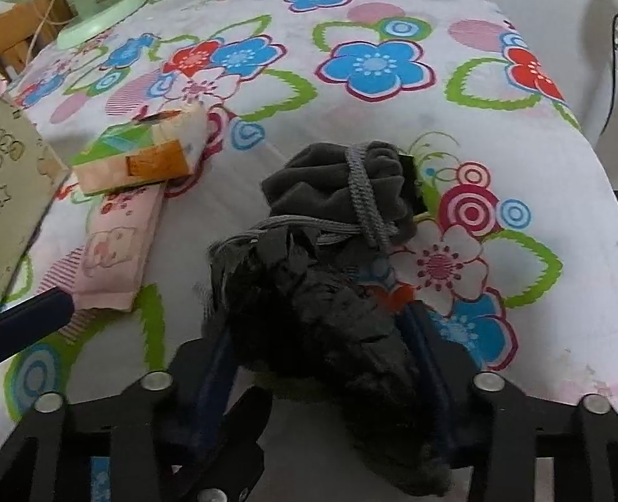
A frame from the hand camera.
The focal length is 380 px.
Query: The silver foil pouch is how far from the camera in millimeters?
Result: I can't find the silver foil pouch in this picture.
